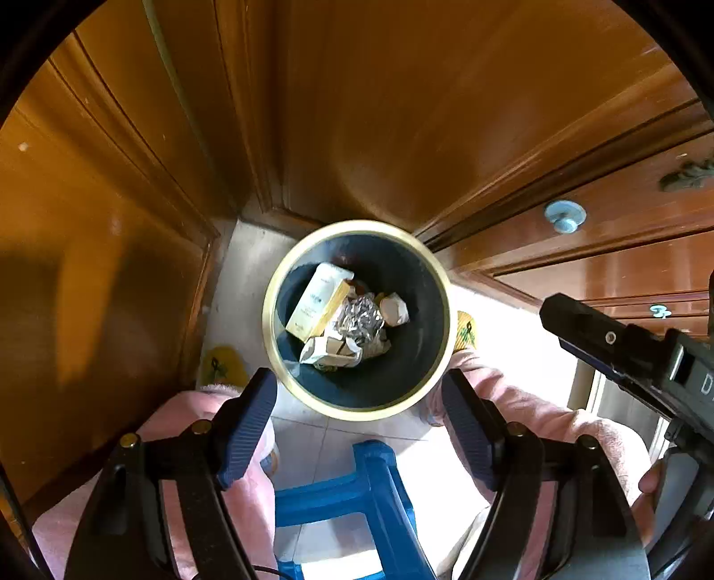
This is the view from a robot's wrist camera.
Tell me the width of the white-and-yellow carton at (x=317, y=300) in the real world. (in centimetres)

6.0 cm

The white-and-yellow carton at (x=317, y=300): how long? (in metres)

0.128 m

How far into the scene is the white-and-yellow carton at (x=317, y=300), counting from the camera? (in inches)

16.6 in

